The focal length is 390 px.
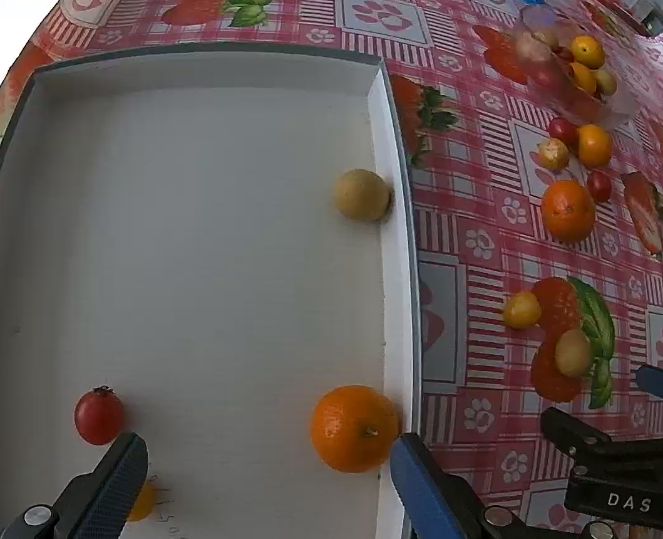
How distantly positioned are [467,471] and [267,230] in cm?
16.6

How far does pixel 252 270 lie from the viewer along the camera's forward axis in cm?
18.6

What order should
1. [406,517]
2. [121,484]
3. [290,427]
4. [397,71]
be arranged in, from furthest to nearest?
1. [397,71]
2. [290,427]
3. [406,517]
4. [121,484]

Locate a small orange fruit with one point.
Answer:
(593, 144)

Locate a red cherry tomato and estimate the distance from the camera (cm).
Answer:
(99, 415), 13.4 cm

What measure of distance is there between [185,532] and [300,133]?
0.222 m

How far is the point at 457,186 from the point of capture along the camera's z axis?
0.228 m

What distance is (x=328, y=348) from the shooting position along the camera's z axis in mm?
182

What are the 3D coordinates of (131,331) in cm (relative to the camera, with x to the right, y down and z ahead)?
(-9.6, 2.8, 16.6)

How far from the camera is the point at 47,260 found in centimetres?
16.7

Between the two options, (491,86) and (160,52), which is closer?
(160,52)

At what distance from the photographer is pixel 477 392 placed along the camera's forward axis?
19.2cm

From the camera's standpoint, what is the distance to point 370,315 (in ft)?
0.627

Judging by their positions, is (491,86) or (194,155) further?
(491,86)

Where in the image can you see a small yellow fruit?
[143, 501]

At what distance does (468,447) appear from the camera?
182mm

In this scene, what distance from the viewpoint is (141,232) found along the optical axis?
182mm

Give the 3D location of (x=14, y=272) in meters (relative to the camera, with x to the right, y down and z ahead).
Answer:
(-0.172, -0.006, 0.161)

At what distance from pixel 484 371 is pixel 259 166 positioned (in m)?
0.165

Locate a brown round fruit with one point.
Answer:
(360, 195)

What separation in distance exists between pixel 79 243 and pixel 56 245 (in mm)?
15
